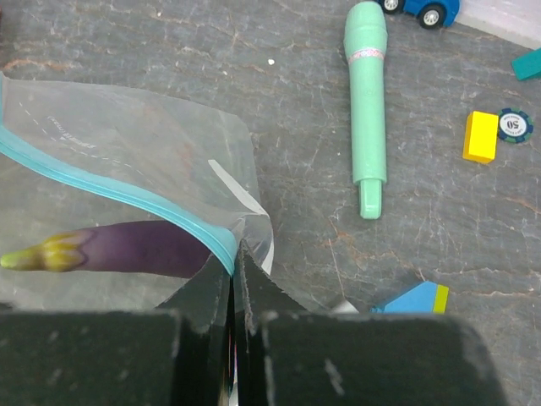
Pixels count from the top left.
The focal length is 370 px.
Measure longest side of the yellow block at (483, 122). About 0.054 meters.
